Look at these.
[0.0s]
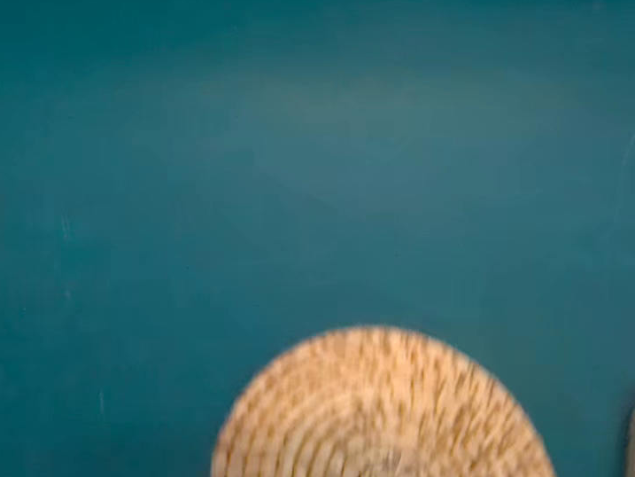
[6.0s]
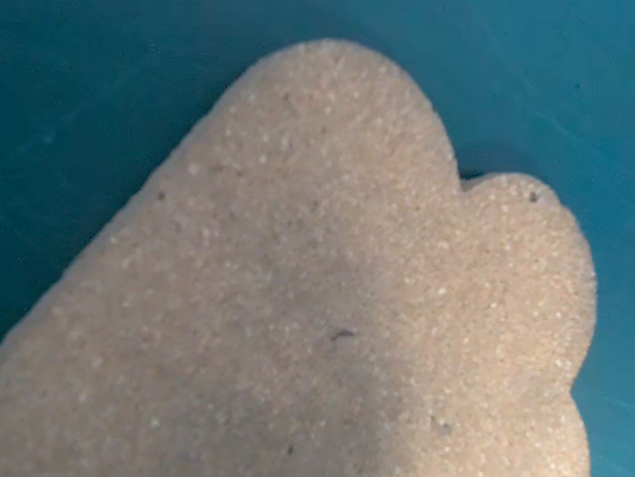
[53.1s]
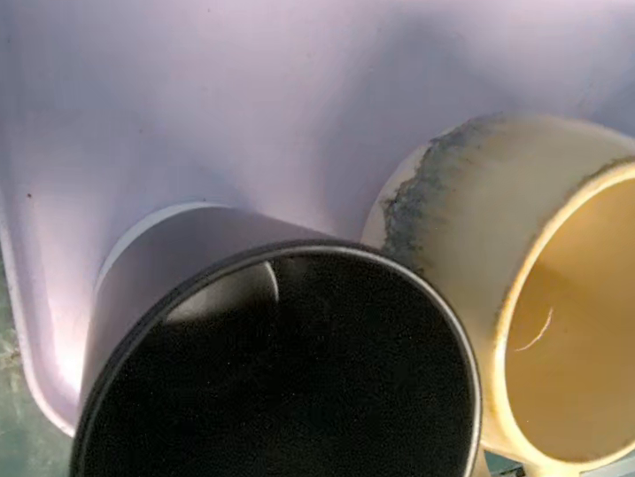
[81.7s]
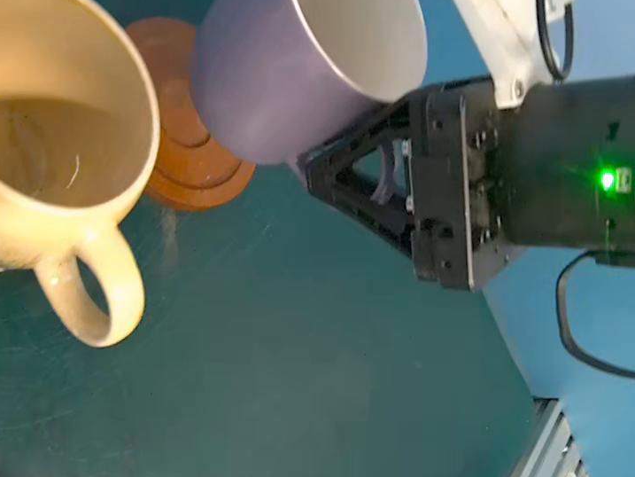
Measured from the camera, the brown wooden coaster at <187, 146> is 0.350 metres away.
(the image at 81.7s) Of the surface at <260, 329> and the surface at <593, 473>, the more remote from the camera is the surface at <593, 473>.
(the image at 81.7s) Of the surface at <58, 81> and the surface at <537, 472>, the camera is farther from the surface at <537, 472>.
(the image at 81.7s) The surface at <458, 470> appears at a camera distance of 0.490 metres.
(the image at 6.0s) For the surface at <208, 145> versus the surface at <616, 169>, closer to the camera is the surface at <208, 145>.
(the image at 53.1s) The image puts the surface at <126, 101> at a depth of 0.182 metres.
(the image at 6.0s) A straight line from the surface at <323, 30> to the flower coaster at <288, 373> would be 0.051 metres long.
